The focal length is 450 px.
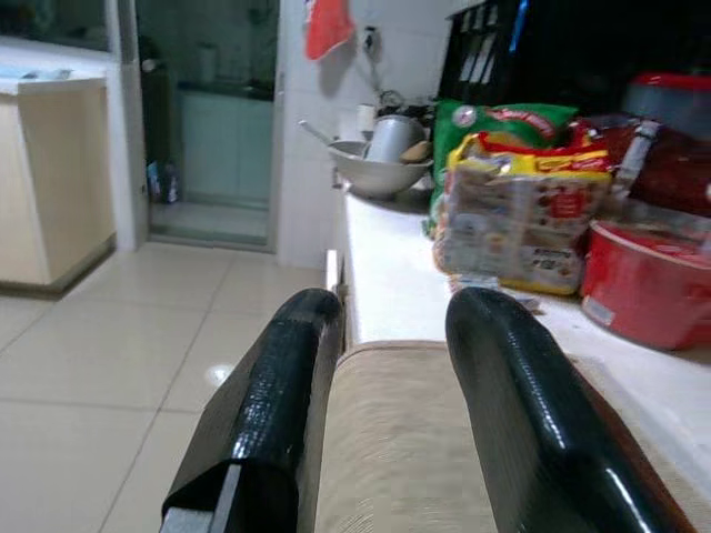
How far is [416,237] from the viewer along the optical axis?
586mm

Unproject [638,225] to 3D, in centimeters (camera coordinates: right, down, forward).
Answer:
(27.1, -4.0, 43.3)

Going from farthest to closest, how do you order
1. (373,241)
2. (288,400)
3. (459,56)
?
1. (459,56)
2. (373,241)
3. (288,400)

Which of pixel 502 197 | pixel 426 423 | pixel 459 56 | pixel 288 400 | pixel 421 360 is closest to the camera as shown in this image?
pixel 288 400

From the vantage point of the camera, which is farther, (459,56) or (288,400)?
(459,56)

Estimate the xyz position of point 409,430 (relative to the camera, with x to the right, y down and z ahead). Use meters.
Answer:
(0.030, 0.095, 0.263)

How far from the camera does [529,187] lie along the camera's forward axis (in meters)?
0.431

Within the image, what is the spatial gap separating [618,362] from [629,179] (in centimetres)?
20.5

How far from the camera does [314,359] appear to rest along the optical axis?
0.234ft

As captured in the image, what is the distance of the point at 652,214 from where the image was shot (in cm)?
46.4

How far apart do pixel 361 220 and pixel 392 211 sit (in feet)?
0.253

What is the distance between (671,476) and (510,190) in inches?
10.47

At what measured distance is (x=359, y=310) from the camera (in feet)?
1.302

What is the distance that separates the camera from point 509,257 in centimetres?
46.2

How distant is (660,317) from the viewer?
1.259 feet

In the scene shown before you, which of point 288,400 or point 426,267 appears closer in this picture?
point 288,400

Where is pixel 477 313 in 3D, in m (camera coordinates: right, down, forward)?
(0.022, 0.009, 0.084)

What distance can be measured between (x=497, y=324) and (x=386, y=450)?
19.5 centimetres

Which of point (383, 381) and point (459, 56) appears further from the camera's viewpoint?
point (459, 56)

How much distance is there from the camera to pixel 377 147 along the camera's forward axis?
70.8cm

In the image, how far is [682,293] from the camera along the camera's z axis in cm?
36.7

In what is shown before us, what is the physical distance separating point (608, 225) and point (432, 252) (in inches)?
7.51

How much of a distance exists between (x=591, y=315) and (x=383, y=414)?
0.263 meters
